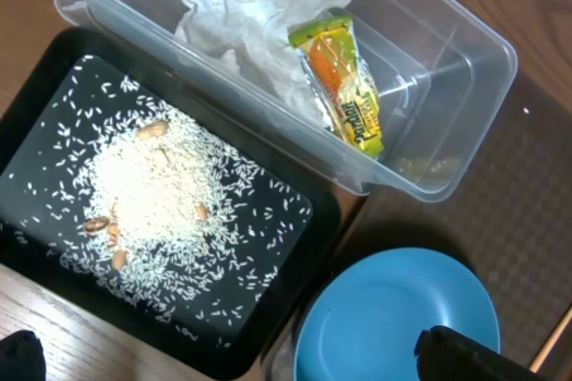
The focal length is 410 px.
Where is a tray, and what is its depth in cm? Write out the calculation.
Pixel: (4, 211)
Edges: (4, 115), (297, 303)
Apparent size = √((297 − 4)² + (303 − 115)²) = 348 px
Physical size ≈ 29.7 cm
Depth = focal length × physical size ÷ apparent size = 410 × 29.7 ÷ 348 = 35.0 cm
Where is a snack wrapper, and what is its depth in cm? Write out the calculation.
Pixel: (323, 42)
Edges: (318, 98), (372, 79)
Apparent size = √((372 − 318)² + (98 − 79)²) = 57 px
Physical size ≈ 4.9 cm
Depth = focal length × physical size ÷ apparent size = 410 × 4.9 ÷ 57 = 35.2 cm
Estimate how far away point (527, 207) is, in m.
0.430
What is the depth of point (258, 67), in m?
0.328
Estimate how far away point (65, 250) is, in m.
0.348
